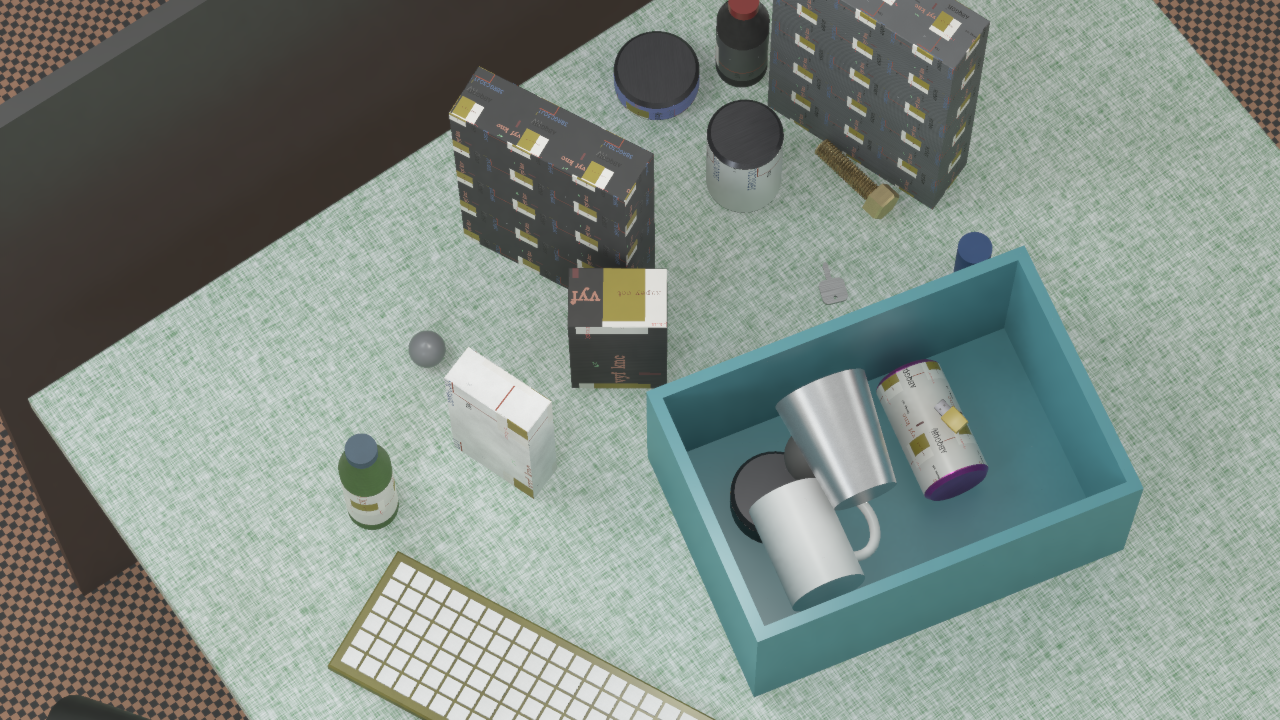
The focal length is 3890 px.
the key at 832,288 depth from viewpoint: 3.8 metres
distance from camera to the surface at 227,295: 3.8 metres
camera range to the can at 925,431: 3.7 metres
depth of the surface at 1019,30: 3.9 metres
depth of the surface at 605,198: 3.5 metres
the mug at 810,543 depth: 3.6 metres
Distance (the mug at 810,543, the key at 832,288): 0.3 metres
